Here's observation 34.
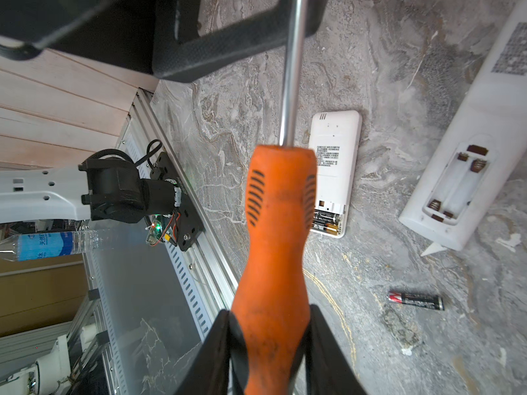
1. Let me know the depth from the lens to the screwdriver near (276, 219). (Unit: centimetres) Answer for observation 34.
about 7.1 cm
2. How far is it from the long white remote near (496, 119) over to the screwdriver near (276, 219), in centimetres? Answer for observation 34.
about 20.3 cm
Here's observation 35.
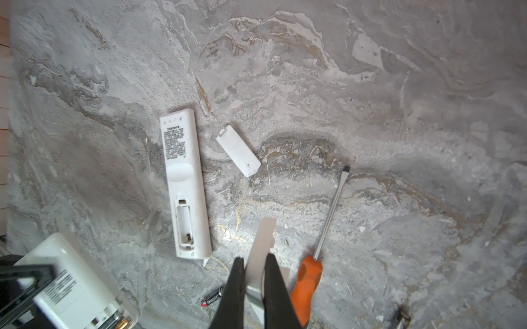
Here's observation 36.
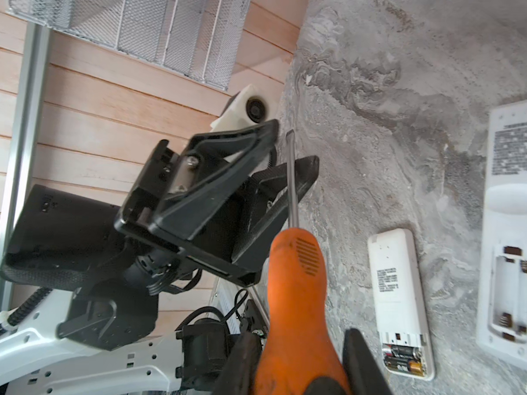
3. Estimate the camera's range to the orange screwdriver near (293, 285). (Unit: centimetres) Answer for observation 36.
about 9.9 cm
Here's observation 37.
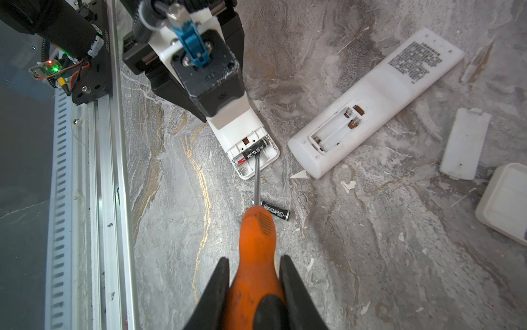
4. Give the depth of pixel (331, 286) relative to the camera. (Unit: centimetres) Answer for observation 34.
about 25.2 cm
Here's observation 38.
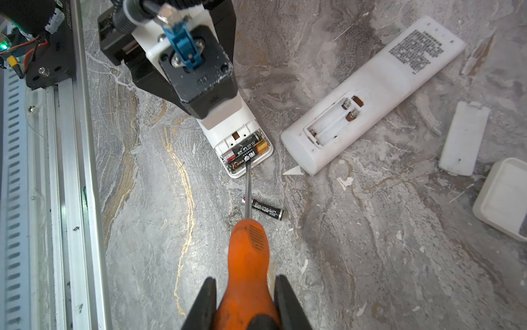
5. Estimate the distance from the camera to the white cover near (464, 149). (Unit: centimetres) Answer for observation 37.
about 16.7 cm
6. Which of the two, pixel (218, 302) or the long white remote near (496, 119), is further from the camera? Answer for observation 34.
pixel (218, 302)
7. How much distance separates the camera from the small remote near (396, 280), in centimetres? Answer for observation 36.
about 28.7 cm
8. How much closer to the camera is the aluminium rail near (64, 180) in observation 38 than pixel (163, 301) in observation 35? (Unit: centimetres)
5.4 cm
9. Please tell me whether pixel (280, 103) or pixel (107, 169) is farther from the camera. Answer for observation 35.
pixel (107, 169)
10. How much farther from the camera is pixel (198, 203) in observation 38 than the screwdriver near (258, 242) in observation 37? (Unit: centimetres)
11.7 cm
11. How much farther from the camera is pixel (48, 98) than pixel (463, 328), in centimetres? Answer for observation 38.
about 7.9 cm
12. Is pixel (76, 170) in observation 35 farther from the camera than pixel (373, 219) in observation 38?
yes
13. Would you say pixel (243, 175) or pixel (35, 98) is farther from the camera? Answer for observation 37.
pixel (35, 98)
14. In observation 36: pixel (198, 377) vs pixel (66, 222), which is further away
pixel (198, 377)
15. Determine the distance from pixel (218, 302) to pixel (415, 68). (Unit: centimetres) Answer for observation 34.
about 38.2 cm
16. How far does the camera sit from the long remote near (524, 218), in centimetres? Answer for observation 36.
about 19.3 cm
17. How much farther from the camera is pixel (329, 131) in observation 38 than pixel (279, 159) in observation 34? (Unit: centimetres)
13.1 cm
